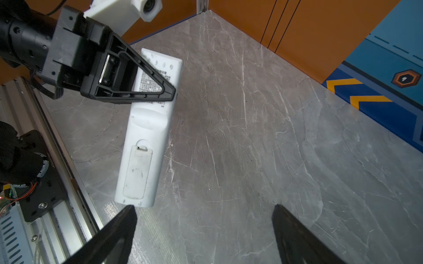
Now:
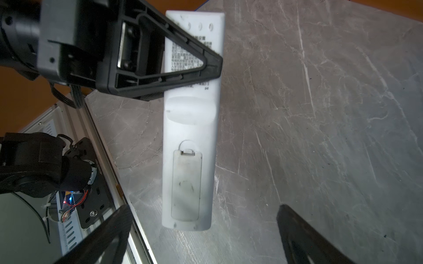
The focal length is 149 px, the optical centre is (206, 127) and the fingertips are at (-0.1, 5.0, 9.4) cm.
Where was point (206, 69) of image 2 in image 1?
[163, 94]
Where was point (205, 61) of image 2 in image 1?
[163, 88]
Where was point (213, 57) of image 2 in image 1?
[169, 87]
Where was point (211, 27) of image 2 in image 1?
[171, 67]
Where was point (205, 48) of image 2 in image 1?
[164, 80]
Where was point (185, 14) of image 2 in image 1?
[154, 54]
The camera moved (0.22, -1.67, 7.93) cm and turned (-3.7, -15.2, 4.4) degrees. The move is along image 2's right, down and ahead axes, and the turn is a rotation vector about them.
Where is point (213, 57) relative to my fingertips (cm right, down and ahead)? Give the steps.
In image 1: (169, 87)
Lens distortion: small, but non-square pixels can throw off triangulation
Depth by eye ~ 11.4 cm
Right of the camera ~ 0.6 cm
Down from the camera ~ -5.0 cm
Offset = (right, down, depth) - fingertips = (0.6, -5.0, 11.4) - (-0.1, 5.0, 9.4) = (0.7, -10.0, 2.0) cm
Would closing now pinch that exact spot? no
